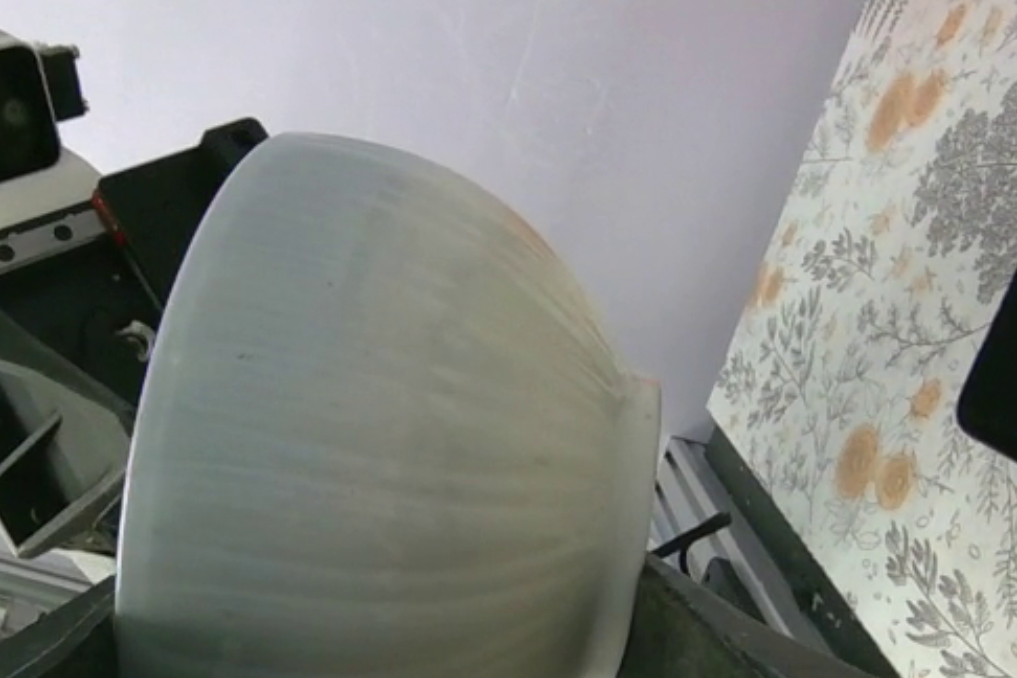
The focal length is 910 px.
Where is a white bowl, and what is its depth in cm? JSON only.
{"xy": [394, 465], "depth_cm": 10.7}
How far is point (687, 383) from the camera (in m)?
0.761
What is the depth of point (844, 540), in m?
0.446
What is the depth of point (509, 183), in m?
0.720
